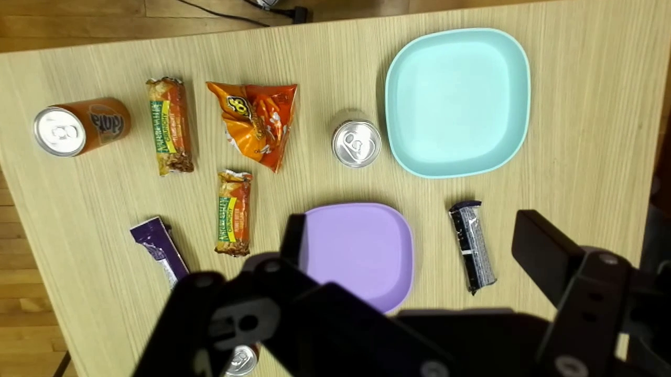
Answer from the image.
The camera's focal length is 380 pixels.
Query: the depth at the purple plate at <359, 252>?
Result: 577 millimeters
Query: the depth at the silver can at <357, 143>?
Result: 422 millimeters
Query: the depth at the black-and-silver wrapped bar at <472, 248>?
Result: 571 millimeters
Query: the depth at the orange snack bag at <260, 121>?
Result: 458 millimeters
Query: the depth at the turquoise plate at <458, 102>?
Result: 519 millimeters
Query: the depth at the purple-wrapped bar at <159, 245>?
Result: 531 millimeters
